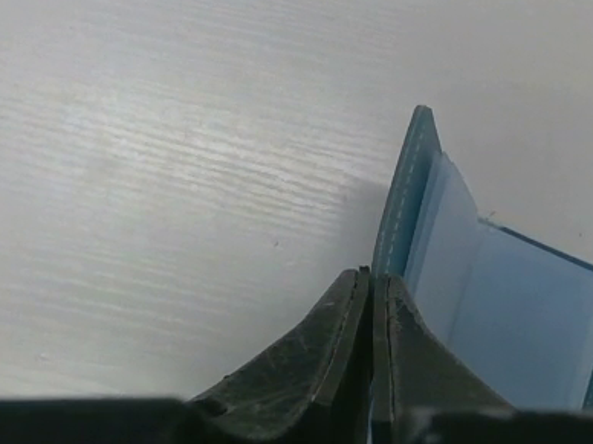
| the spot at pixel (353, 257) depth | 24 cm |
| camera range to the spot at pixel (540, 351) | 23 cm |
| the spot at pixel (283, 0) to the spot at pixel (288, 365) dist | 18 cm |
| distance to the spot at pixel (500, 8) minus distance to the spot at pixel (384, 316) | 13 cm |
| camera range to the spot at pixel (288, 365) | 9 cm |
| the spot at pixel (384, 316) distance from the spot at pixel (540, 351) | 14 cm |
